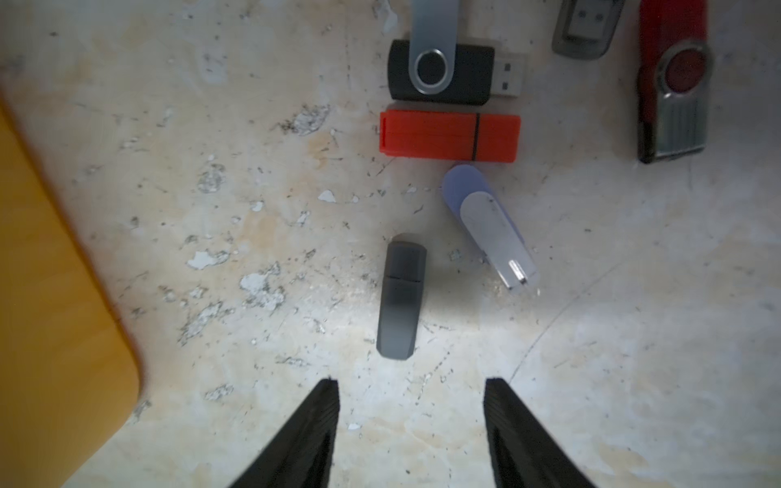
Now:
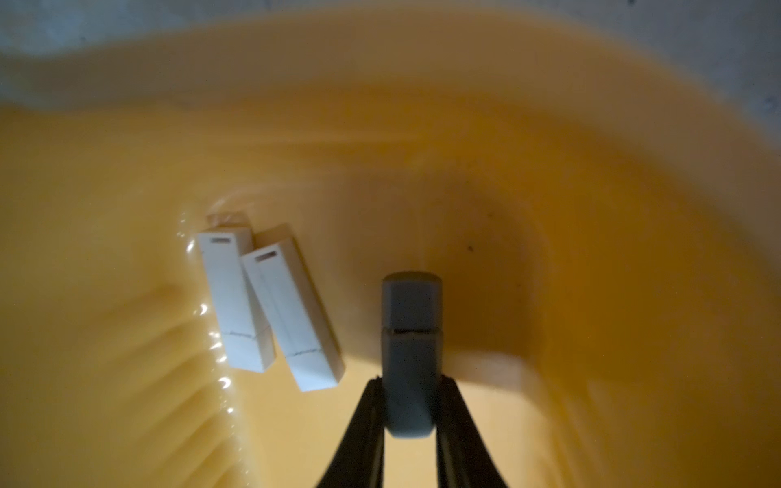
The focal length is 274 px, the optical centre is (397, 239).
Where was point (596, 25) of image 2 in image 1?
out of view
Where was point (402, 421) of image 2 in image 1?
moved
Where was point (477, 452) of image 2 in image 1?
on the gripper
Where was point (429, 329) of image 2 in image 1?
moved
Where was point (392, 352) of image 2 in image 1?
moved
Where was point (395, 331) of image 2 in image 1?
moved
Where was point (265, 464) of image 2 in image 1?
out of view
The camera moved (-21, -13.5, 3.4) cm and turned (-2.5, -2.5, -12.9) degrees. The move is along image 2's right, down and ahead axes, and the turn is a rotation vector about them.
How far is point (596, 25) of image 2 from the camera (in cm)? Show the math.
Same point in image 1: out of view, so can't triangulate
Depth by eye: about 7.2 cm
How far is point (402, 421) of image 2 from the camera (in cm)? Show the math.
Same point in image 1: it moved, so can't triangulate
Depth by eye: about 8.1 cm
